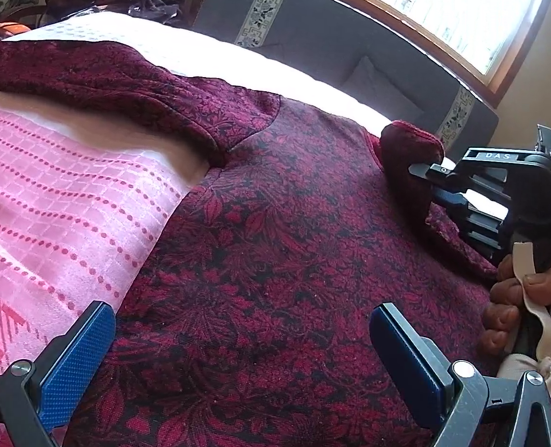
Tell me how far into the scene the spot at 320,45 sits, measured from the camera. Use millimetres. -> 1115 millimetres
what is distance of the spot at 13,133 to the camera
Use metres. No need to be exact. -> 0.15 metres
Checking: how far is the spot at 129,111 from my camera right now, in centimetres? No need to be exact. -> 21 centimetres
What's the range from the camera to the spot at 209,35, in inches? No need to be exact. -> 44 inches
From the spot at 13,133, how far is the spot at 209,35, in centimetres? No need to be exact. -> 124 centimetres
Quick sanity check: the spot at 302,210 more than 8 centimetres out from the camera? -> yes
